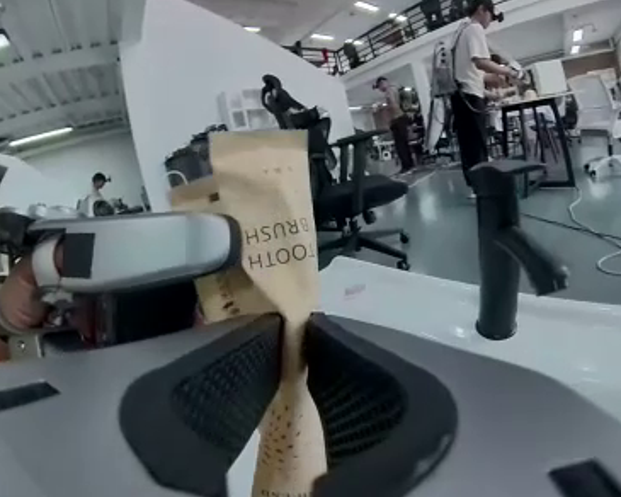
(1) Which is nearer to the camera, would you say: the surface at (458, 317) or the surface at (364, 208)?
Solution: surface at (458, 317)
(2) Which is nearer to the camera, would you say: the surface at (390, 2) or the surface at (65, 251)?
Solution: surface at (65, 251)
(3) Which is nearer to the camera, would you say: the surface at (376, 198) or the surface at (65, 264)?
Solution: surface at (65, 264)
